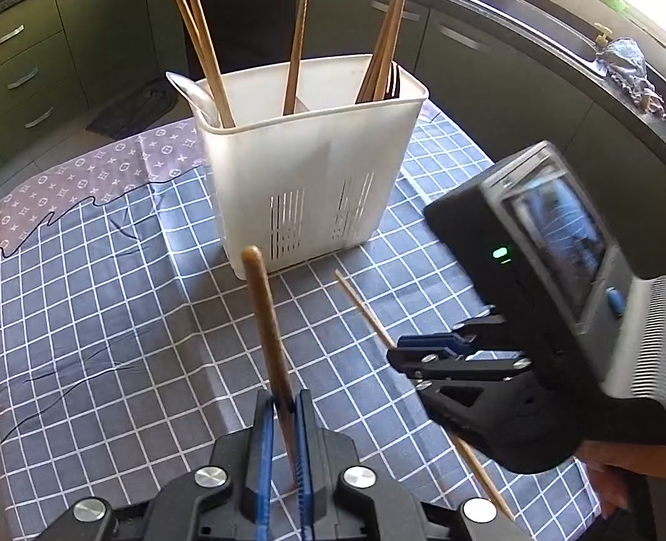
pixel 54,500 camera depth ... 7.6 inches
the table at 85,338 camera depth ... 10.5 inches
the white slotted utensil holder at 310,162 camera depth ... 9.1 inches
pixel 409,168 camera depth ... 16.7 inches
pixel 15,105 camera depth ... 42.5 inches
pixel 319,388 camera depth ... 10.9 inches
